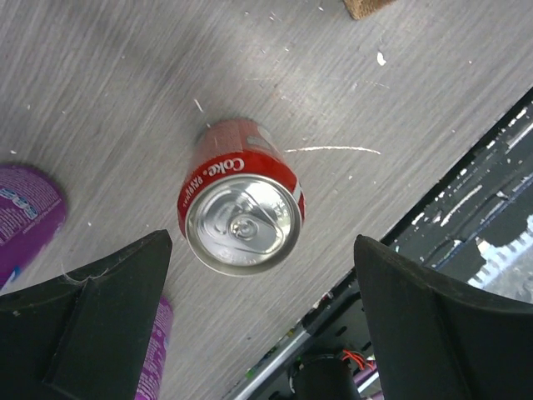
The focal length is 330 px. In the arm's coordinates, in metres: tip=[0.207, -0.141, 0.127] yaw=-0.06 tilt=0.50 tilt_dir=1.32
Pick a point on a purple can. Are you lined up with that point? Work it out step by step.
Purple can: pixel (32, 200)
Spot straight below the gripper: (260, 233)
Gap right in the picture ≈ -0.145 m
Gap up in the picture ≈ -0.011 m (as if seen from straight overhead; perspective puts the point's pixel above the landing spot)
Picture right, in the arm's axes = (cos(yaw), sin(yaw)) = (cos(-0.06), sin(-0.06)) = (0.998, -0.060)
Picture up, in the arm's axes = (-sin(yaw), cos(yaw)) = (0.060, 0.998)
Move = gap right × picture right + gap up × picture up = -0.145 × (0.998, -0.060) + (-0.011) × (0.060, 0.998) = (-0.145, -0.002) m
Target = tip + move = (0.207, -0.141) + (-0.145, -0.002) = (0.062, -0.143) m
Length of the move = √((-0.145)² + (-0.002)²) = 0.145 m
Lined up (within 0.02 m)? 0.145 ≥ 0.02, so no
